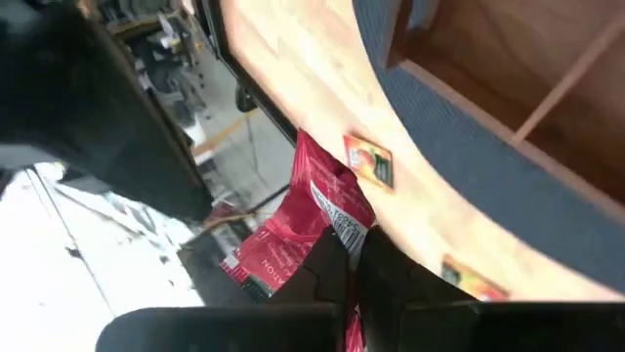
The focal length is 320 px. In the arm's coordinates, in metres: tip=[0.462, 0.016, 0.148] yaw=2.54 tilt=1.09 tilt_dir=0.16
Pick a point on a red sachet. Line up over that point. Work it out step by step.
Red sachet: pixel (314, 217)
Where the gripper would land: (564, 81)
Offset right in the image ≈ -0.015 m
Offset up in the image ≈ -0.010 m
Image right, in the arm's axes = (cos(yaw), sin(yaw)) = (cos(2.54), sin(2.54)) = (-0.824, 0.566)
Image up, in the arm's axes = (-sin(yaw), cos(yaw)) = (-0.566, -0.824)
Move = offset right × image right + offset up × image up = -0.015 × (-0.824, 0.566) + (-0.010) × (-0.566, -0.824) = (0.018, 0.000) m
Target = tip + move = (0.462, 0.016) + (0.018, 0.000) = (0.480, 0.016) m
Distance to move = √(0.018² + 0.000²) = 0.018 m
Already lined up (within 0.02 m)? 0.018 < 0.02, so yes
